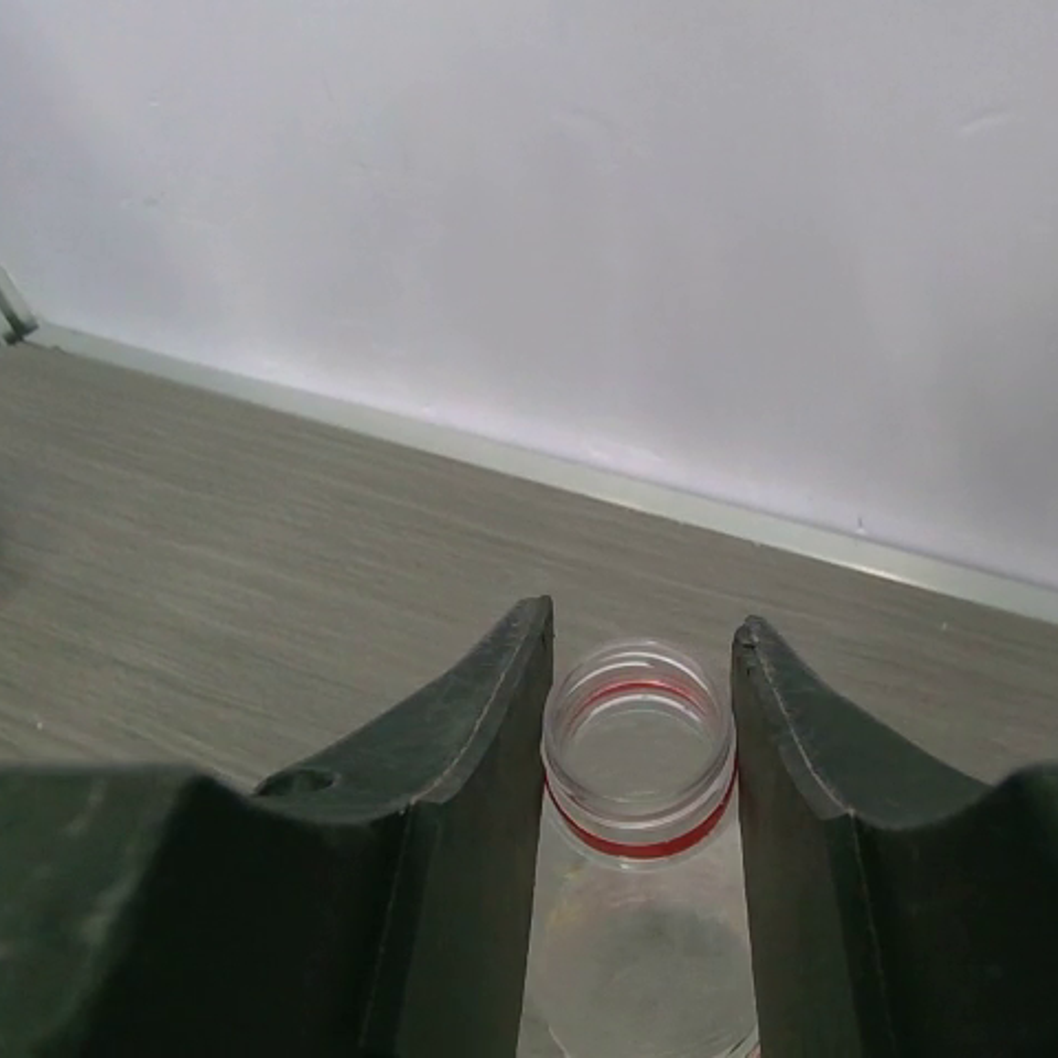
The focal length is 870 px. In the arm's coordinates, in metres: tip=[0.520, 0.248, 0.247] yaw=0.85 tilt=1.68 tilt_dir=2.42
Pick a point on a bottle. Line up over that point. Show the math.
Bottle: pixel (646, 693)
Where the gripper would land: (671, 1029)
Error right in the picture ≈ 0.001 m
Error up in the picture ≈ -0.015 m (measured in the arm's xy plane; from this camera angle, the point appears above the landing spot)
Picture right, in the arm's axes = (cos(yaw), sin(yaw)) = (cos(0.85), sin(0.85)) = (0.660, 0.751)
Picture up, in the arm's axes = (-sin(yaw), cos(yaw)) = (-0.751, 0.660)
Move = error right · picture right + error up · picture up = 0.001 · (0.660, 0.751) + (-0.015) · (-0.751, 0.660) = (0.012, -0.009) m
Target = tip + move = (0.520, 0.248) + (0.012, -0.009) = (0.532, 0.239) m
Length of the move = √(0.012² + (-0.009)²) = 0.015 m
Lined up to begin with (within 0.02 m)? 0.015 < 0.02, so yes
